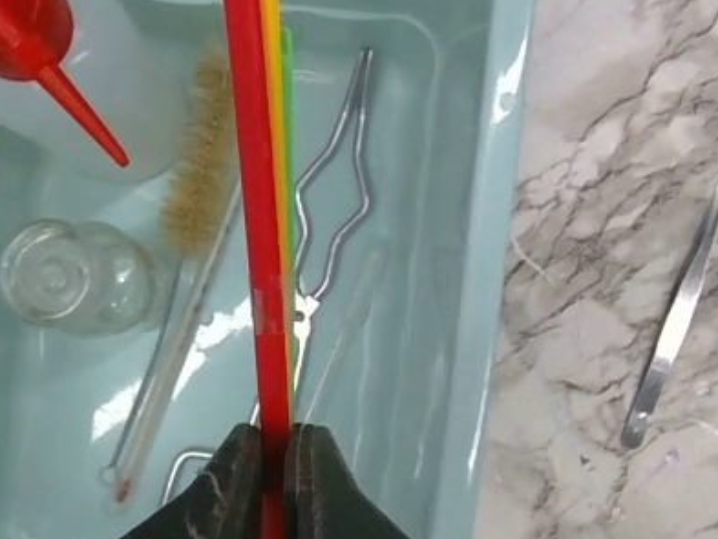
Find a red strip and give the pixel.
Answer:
[253, 169]

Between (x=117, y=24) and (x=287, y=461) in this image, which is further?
(x=117, y=24)

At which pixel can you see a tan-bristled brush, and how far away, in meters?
(201, 169), 0.344 meters

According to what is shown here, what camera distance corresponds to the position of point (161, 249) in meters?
0.353

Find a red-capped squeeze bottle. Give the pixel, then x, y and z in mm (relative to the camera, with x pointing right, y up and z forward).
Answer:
(33, 31), at (-91, 66, 223)

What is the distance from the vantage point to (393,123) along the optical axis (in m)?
0.358

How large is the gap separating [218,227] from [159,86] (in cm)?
6.6

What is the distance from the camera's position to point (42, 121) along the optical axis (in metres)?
0.265

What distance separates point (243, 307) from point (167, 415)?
0.198ft

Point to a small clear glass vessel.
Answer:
(75, 274)

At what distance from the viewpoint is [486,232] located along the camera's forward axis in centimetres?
21.4

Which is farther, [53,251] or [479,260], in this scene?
[53,251]

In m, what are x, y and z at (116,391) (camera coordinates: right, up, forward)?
(-0.111, -0.056, 0.353)

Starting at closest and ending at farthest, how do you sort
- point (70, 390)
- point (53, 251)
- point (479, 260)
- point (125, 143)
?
point (479, 260)
point (53, 251)
point (125, 143)
point (70, 390)

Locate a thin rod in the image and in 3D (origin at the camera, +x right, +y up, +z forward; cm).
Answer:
(161,379), at (-9.0, -5.0, 35.3)

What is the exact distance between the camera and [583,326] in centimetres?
35.7

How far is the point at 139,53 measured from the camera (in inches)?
11.63

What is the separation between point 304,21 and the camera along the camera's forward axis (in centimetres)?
32.8

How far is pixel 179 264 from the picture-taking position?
1.154 feet

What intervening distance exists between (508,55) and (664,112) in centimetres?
17.4

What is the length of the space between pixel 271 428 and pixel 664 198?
0.895 ft

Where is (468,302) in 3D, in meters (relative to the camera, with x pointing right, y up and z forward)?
(0.029, -0.009, 0.213)
